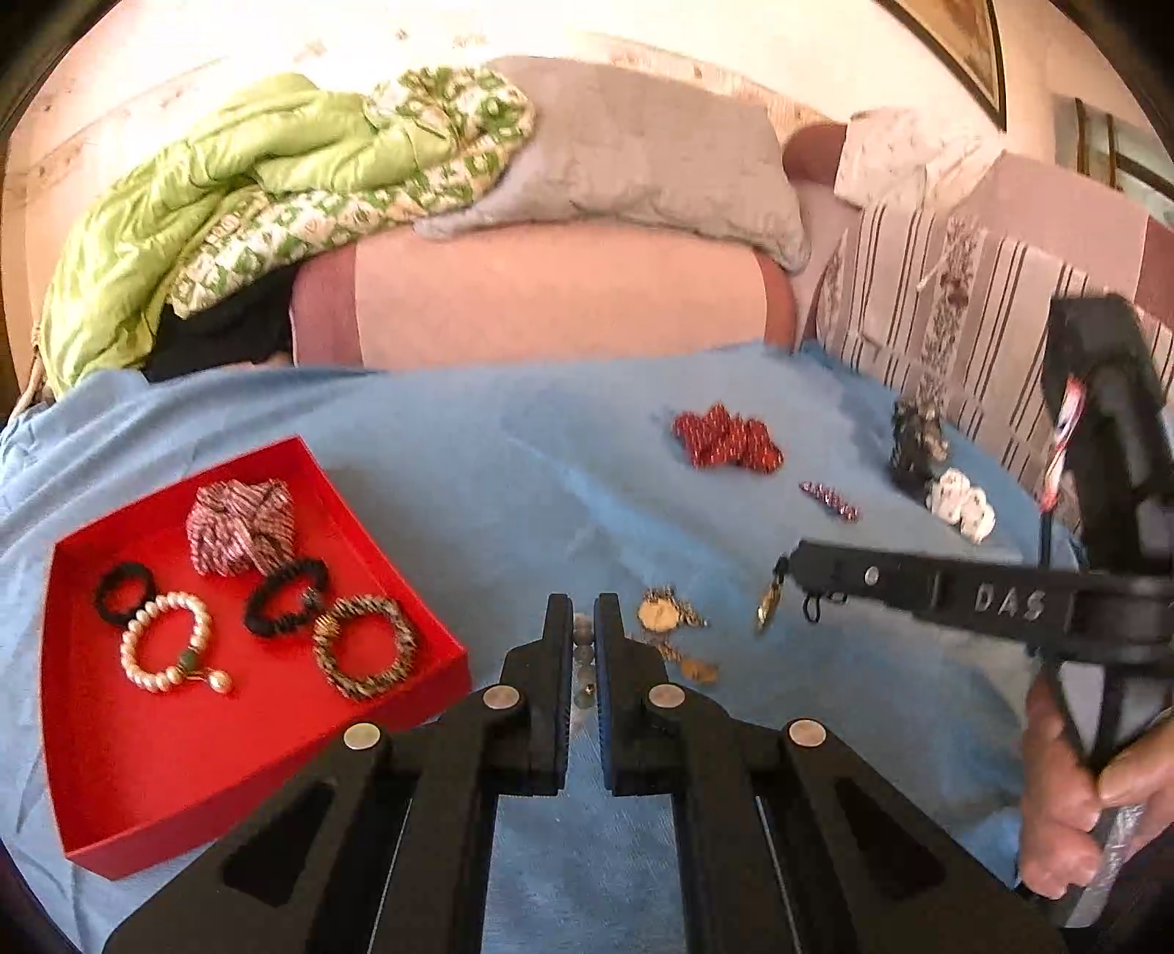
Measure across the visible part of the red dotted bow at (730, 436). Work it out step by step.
Real size ≈ 9.2 cm
Endpoints: (672, 432), (772, 440)
Size in pixels = √((772 − 672)² + (440 − 432)²) = 100 px
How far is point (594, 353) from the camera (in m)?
0.611
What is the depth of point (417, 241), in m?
0.485
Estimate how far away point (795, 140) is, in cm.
71.9
